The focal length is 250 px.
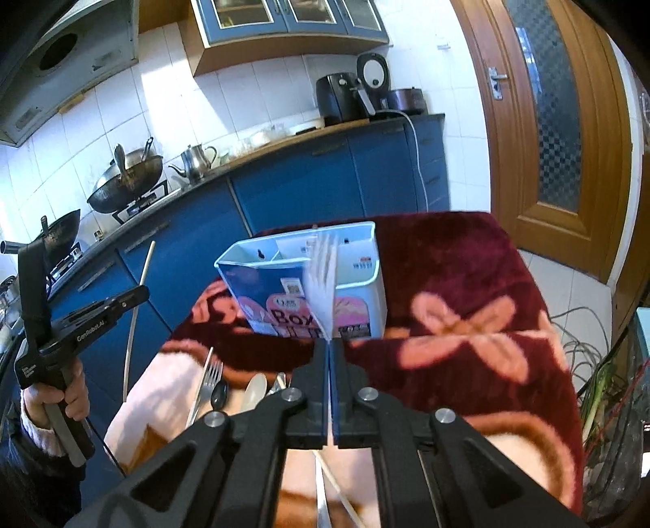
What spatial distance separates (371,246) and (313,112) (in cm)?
130.0

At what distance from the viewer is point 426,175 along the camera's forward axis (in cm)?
116.8

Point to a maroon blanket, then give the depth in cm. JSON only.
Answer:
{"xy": [466, 260], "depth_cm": 32.8}

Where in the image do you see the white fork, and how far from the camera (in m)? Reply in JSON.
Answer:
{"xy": [322, 284], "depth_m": 0.132}

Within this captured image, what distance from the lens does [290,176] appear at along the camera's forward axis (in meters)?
0.744

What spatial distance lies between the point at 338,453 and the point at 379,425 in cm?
15.6

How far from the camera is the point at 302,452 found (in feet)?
0.602

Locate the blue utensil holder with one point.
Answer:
[365,280]

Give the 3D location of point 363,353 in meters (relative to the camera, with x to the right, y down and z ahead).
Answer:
(0.040, 0.077, 0.258)

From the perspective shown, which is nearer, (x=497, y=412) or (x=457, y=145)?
(x=497, y=412)

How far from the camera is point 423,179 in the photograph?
1170mm

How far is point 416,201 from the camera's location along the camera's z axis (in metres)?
1.182

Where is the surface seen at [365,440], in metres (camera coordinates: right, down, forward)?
(0.012, 0.047, 0.063)

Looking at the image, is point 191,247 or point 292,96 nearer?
point 191,247

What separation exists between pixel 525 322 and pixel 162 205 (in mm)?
771

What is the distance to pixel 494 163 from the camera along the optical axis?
0.996m

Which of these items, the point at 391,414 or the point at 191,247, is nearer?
the point at 391,414

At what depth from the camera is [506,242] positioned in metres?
0.323

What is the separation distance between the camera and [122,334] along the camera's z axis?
551 mm

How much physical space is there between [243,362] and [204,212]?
0.505 meters
